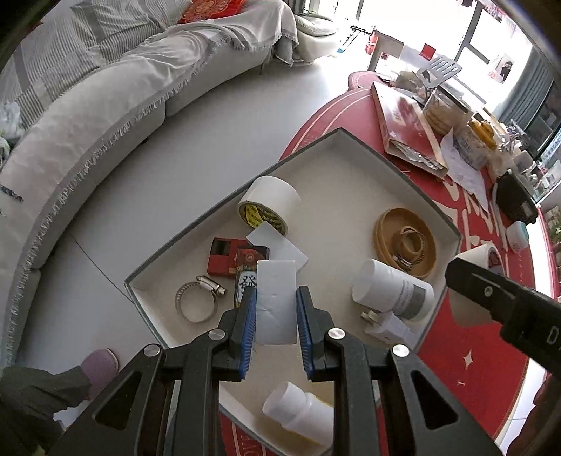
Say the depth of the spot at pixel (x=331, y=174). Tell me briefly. 24.2 centimeters, roughly.
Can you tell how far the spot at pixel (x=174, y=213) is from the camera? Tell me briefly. Estimated at 70.3 centimeters.
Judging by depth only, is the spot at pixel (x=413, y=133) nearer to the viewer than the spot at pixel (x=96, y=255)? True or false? true
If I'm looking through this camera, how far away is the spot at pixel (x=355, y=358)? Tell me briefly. It's roughly 6.2 centimeters from the lens.
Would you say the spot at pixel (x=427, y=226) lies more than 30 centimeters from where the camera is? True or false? false
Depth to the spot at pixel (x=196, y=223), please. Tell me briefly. It's 16.7 centimeters away.
